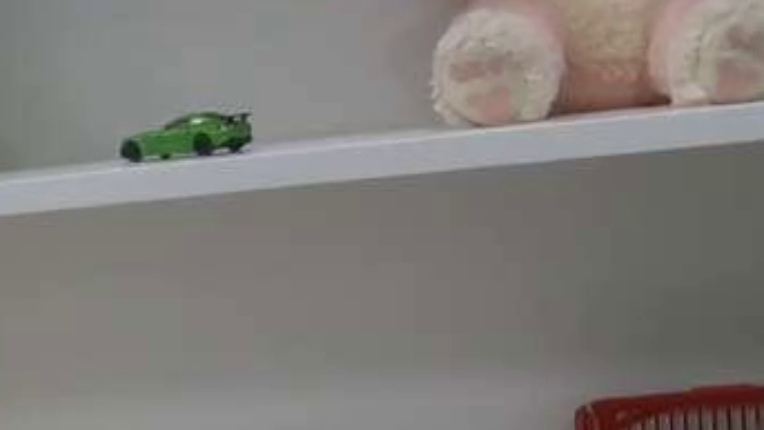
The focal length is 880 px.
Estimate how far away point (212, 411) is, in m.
0.742
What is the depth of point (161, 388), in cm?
74.3
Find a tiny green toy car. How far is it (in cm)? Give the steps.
Pixel: (188, 134)
Edge pixels: (122, 142), (250, 128)
Apparent size = √((250 − 122)² + (142 − 128)²) = 129 px
Real size ≈ 7.9 cm
Distance from the camera = focal length × real size ÷ apparent size = 880 × 7.9 ÷ 129 = 53.9 cm
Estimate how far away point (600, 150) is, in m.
0.434
